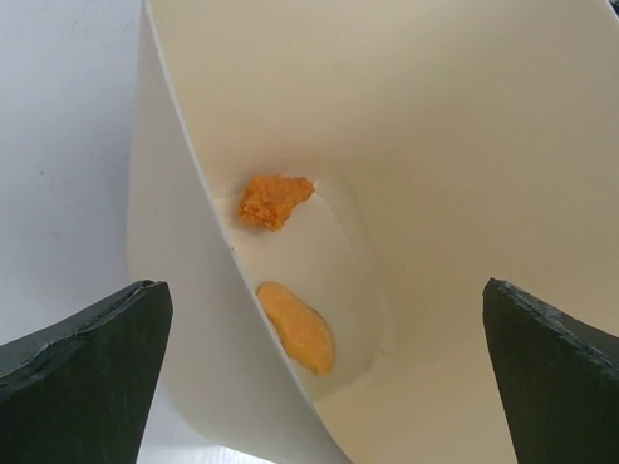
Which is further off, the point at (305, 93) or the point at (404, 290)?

the point at (404, 290)

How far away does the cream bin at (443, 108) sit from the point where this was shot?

33.7 cm

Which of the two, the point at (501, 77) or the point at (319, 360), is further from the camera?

the point at (319, 360)

